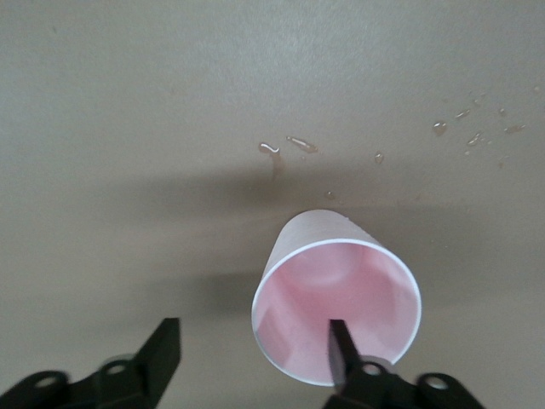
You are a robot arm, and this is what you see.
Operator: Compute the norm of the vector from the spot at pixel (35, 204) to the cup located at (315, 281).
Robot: The distance of the spot at pixel (35, 204) from the cup located at (315, 281) is about 196mm.
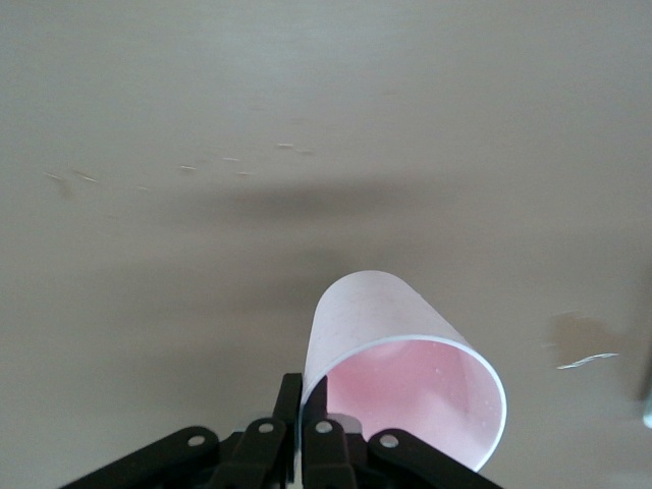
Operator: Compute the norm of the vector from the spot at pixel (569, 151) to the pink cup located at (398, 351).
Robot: The distance of the spot at pixel (569, 151) from the pink cup located at (398, 351) is about 258mm.
